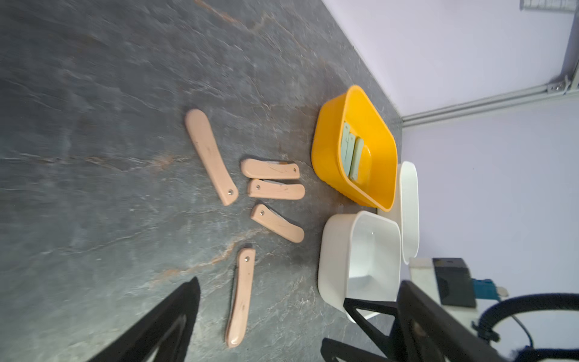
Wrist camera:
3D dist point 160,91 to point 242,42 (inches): 5.0
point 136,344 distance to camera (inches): 2.4
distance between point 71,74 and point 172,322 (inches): 7.4
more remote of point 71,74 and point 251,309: point 251,309
